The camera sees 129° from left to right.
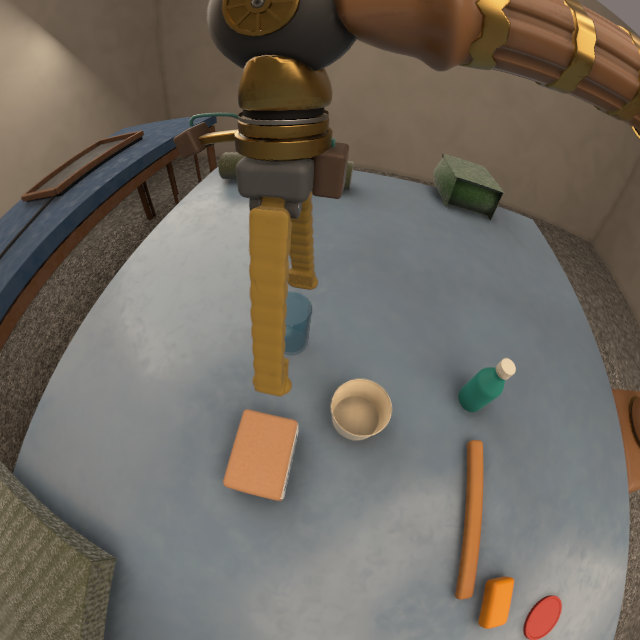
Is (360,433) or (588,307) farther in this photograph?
(588,307)

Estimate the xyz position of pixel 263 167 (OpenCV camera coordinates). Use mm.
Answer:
(-36, -98, 163)

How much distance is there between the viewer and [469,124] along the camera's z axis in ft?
7.091

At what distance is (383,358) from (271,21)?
21.41 inches

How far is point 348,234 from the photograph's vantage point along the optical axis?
0.798 m

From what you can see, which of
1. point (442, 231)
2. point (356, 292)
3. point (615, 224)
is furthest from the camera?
point (615, 224)

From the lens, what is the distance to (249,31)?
3.36 inches

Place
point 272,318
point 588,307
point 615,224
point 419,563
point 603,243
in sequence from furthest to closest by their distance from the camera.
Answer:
point 603,243 → point 615,224 → point 588,307 → point 419,563 → point 272,318

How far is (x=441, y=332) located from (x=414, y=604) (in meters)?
0.553

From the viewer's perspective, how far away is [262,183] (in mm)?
172

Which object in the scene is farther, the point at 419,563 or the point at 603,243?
the point at 603,243

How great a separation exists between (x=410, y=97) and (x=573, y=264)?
2.467m

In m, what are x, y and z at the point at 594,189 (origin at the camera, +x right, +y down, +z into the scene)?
(3.447, -1.639, 2.095)

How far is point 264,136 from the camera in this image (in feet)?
0.483

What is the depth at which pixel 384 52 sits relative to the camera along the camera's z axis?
1.784 meters

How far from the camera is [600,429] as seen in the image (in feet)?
1.448

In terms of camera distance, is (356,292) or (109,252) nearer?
(356,292)

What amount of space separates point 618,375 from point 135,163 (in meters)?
3.467

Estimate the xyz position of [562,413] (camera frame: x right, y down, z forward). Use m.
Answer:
(0.578, 0.223, 0.478)

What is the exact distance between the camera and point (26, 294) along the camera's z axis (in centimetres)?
55.4

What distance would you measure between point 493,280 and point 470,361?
327 millimetres

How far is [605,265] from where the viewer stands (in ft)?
7.748

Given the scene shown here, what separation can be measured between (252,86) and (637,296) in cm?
408.2
